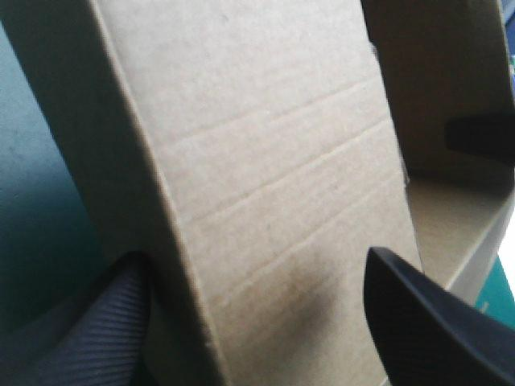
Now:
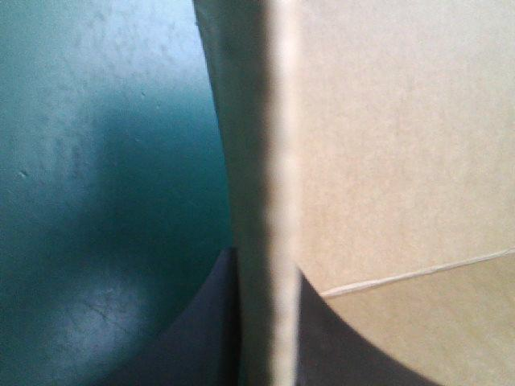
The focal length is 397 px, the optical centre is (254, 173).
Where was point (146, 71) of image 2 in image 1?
[11, 166]
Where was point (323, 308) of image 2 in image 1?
on the gripper
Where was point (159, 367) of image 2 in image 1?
on the gripper
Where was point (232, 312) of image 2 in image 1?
on the gripper
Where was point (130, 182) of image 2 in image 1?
[11, 262]
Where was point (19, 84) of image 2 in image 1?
out of view
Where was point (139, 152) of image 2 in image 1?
[15, 234]
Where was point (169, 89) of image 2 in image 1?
[35, 177]
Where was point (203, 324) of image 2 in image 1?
on the gripper
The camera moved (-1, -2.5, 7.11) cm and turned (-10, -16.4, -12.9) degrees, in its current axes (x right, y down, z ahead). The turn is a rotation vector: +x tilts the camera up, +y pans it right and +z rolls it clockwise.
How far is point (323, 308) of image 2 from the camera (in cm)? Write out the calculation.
In image 1: it moves with the camera, so can't triangulate
Depth ≈ 8.3 cm
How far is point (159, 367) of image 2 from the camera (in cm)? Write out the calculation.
In image 1: it moves with the camera, so can't triangulate
Depth ≈ 6.2 cm
